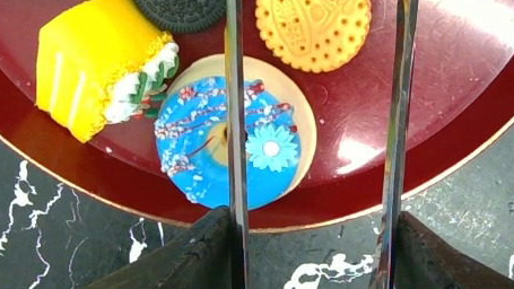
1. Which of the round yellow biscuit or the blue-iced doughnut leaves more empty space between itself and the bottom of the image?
the round yellow biscuit
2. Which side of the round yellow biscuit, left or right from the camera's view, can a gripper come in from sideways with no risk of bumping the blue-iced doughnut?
right
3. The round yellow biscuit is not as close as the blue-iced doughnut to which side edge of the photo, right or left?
left
